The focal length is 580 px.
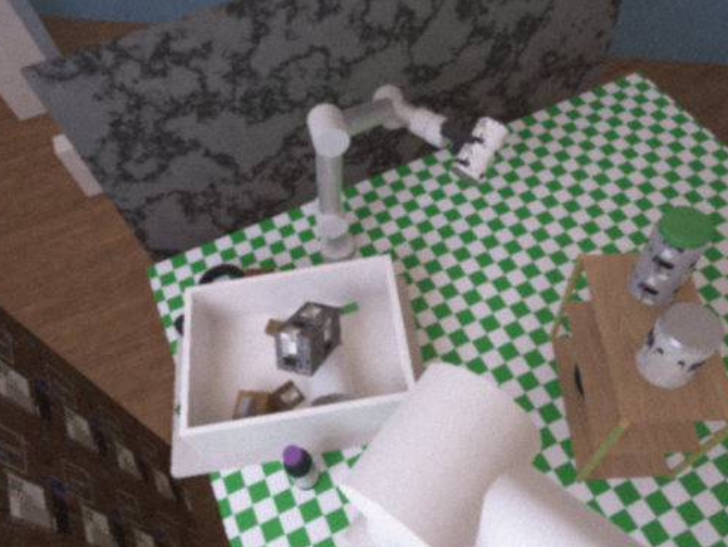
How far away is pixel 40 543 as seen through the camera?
99.2 centimetres

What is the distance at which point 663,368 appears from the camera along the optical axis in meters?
0.723

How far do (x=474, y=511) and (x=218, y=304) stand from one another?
2.950 ft

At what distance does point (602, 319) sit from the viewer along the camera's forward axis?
2.711 feet

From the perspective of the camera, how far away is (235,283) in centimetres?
112.5

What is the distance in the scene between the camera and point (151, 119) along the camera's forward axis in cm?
121.9

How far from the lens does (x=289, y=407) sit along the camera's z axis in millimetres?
1092

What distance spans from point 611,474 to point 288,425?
55.9 cm

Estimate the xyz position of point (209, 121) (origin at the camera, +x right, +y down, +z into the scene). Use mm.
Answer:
(-332, -324, 1277)

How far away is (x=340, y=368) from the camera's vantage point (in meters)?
1.049

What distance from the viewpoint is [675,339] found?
0.680 m

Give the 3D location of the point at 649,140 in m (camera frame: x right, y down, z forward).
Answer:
(0.691, -0.319, 1.393)

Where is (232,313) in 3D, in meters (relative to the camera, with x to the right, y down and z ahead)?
(-0.271, 0.085, 1.206)

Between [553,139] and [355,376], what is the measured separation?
0.781 m

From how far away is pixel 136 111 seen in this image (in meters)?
1.192
